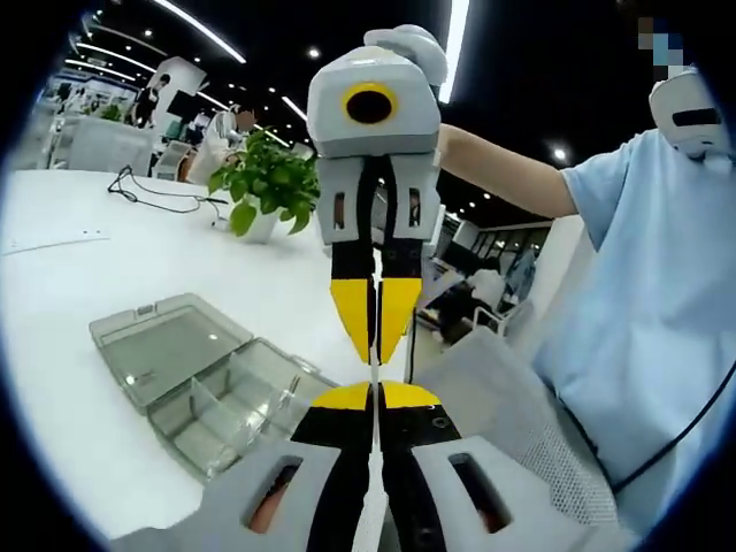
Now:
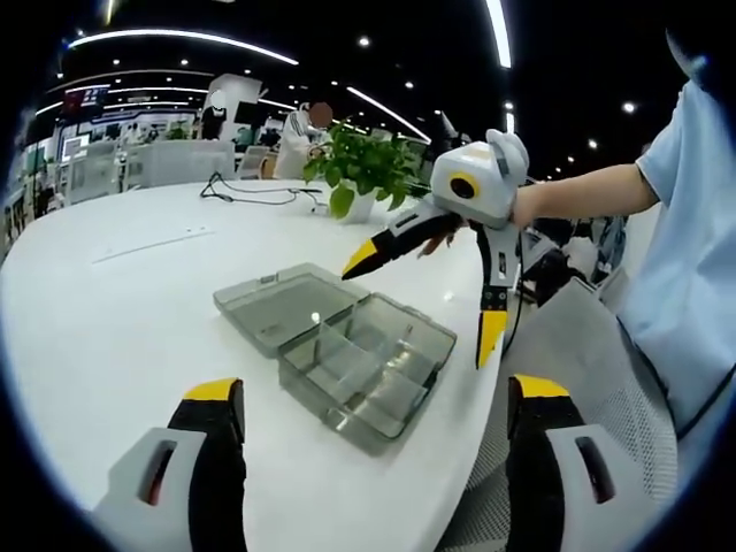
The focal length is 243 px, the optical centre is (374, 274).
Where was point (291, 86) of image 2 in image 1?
[231, 85]
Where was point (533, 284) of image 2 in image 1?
[435, 312]
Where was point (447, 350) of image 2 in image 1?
hidden
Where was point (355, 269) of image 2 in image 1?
moved
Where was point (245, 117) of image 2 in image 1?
[178, 108]
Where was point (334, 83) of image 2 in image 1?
[271, 89]
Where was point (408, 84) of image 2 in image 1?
hidden
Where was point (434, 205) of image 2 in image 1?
moved
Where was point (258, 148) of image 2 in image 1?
[180, 145]
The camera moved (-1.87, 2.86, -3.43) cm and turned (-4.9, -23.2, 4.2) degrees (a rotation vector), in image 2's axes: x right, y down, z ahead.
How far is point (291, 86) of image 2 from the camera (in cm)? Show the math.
Same point in image 1: (231, 85)
Lens distortion: too large to triangulate
Depth ≈ 381.7 cm
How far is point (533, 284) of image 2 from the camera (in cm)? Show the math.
Same point in image 1: (435, 312)
Lens distortion: too large to triangulate
Depth ≈ 245.3 cm
